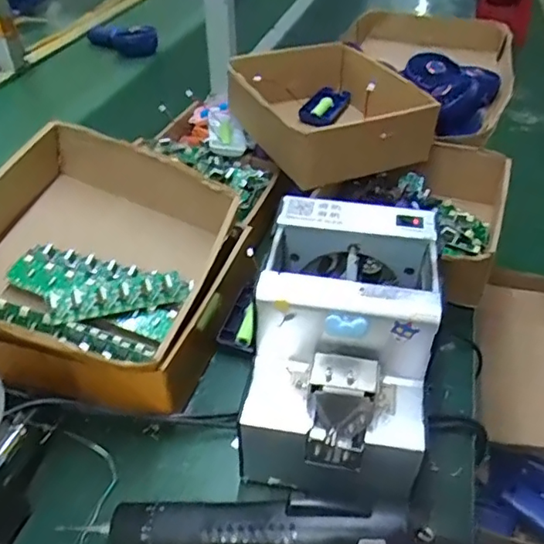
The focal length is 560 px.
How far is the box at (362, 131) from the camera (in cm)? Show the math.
Edge pixels: (229, 108), (439, 108)
Actual span: about 25.4 cm
Span in the image = 439 - 229 = 210 px
Depth = focal length * actual span / span in the image = 560 * 25.4 / 210 = 67.7 cm
